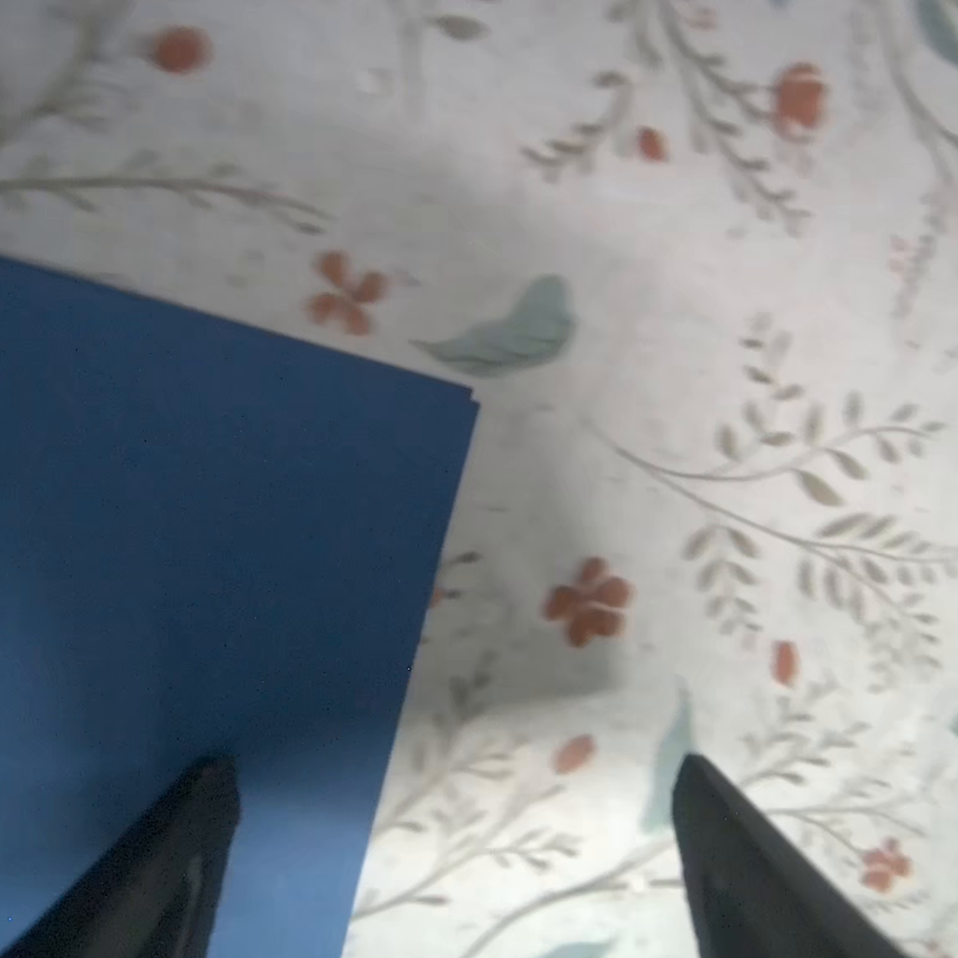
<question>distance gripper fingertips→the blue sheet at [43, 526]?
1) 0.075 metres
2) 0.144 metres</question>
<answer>1</answer>
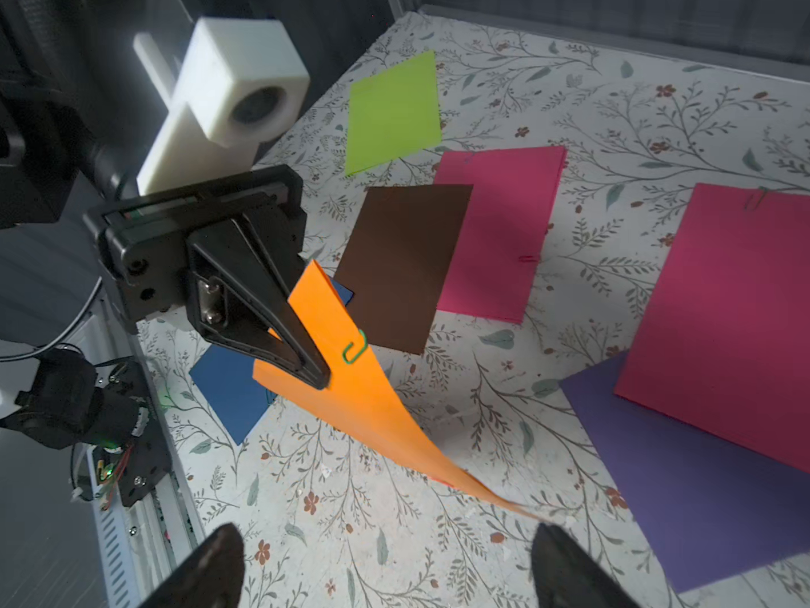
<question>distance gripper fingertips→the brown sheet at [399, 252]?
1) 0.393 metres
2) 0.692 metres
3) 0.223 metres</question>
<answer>1</answer>
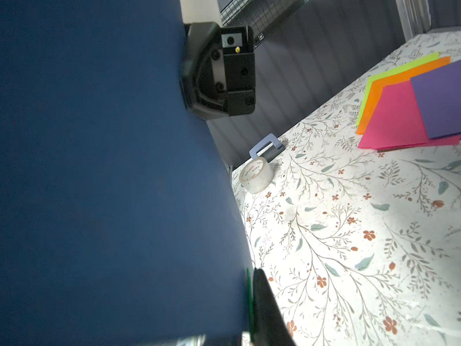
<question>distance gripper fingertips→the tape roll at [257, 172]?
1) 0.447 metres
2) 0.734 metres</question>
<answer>1</answer>
